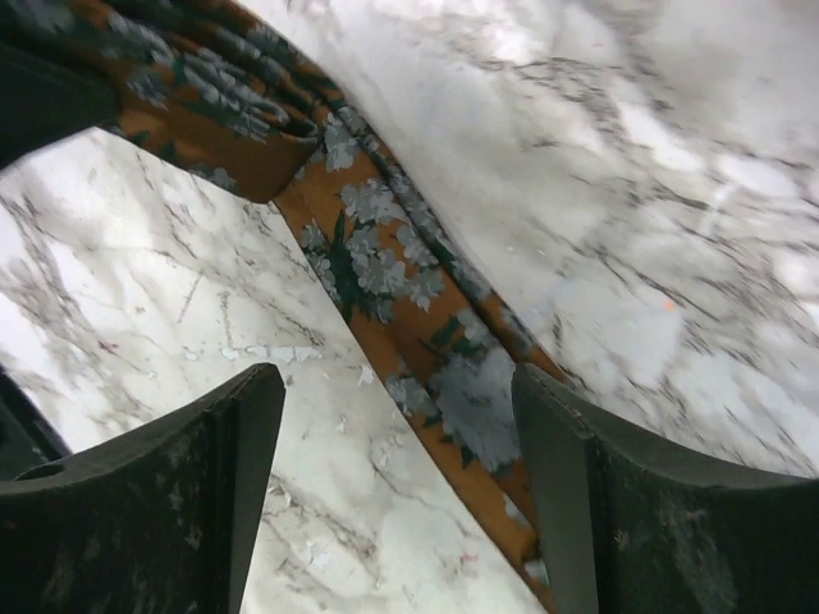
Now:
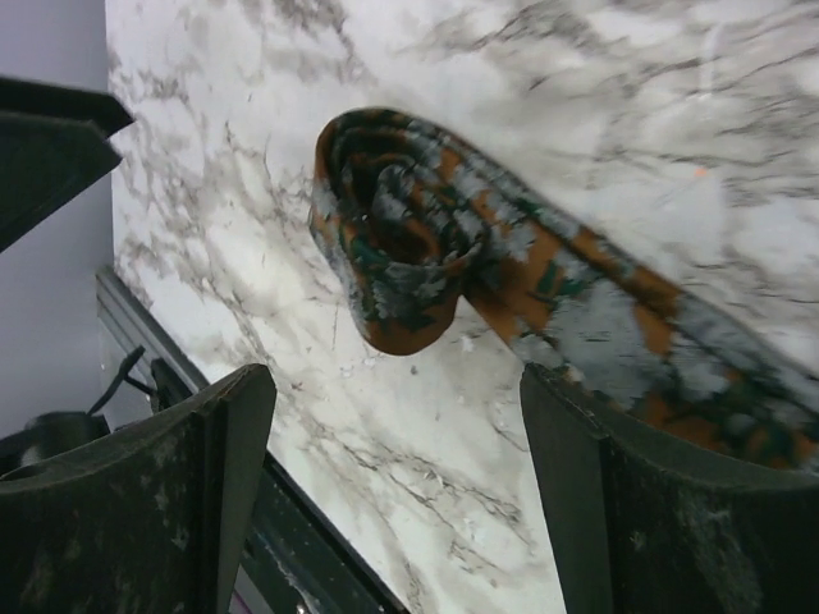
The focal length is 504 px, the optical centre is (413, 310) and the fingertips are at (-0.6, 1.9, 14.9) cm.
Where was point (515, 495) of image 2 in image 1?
[375, 531]
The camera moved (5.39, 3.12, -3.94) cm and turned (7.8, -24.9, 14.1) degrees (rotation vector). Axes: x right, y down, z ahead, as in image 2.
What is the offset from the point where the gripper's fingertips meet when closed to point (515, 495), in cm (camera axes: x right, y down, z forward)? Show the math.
Same point in image 1: (375, 531)
Lens distortion: small
Corrected for the turn = (375, 531) rotated by (-7.8, 24.9, -14.1) degrees = (684, 618)
Shift in x = 684 − 515 = 169 px
Pixels from centre = 684 − 413 = 271 px
Depth = (focal length × move right − pixels from centre × move ahead) / shift = (504 × 5.39 − 271 × (-3.94)) / 169 = (2716.56 − (-1067.74)) / 169 = 3784.3 / 169 = 22.4 cm
Right of the camera = (x − centre x) × depth / focal length = (515 − 413) × 22.4 / 504 = 4.5 cm
Down from the camera = (y − centre y) × depth / focal length = (495 − 310) × 22.4 / 504 = 8.2 cm
Offset = (right, down, depth) − fingertips = (4.5, 8.2, 22.4) − (-0.6, 1.9, 14.9) = (5.1, 6.3, 7.5) cm
Between the fingers? no
